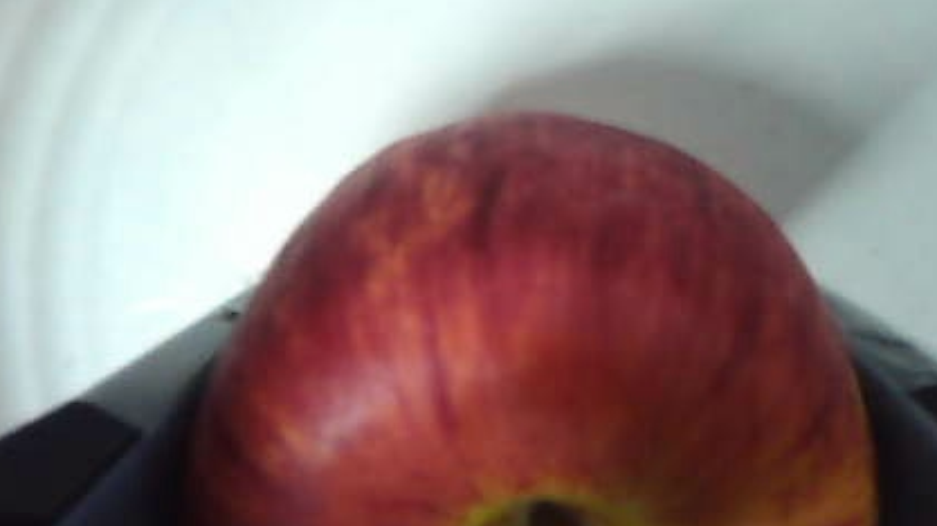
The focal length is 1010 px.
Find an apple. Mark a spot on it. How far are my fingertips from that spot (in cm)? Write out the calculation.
Where the fingertips would meet: pixel (535, 309), depth ~ 13.4 cm
Apple: pixel (531, 309), depth ~ 7.9 cm
Forward = object depth - fingertip depth = 7.9 - 13.4 = -5.5 cm
Right of the fingertips ~ 0.0 cm
Down from the fingertips ~ -1.1 cm
Total distance = sqrt(forward**2 + right**2 + down**2) = sqrt((-5.5)**2 + 0.0**2 + (-1.1)**2) = 5.6 cm
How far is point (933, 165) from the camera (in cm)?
14.4
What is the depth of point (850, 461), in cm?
8.7
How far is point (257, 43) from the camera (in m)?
0.143
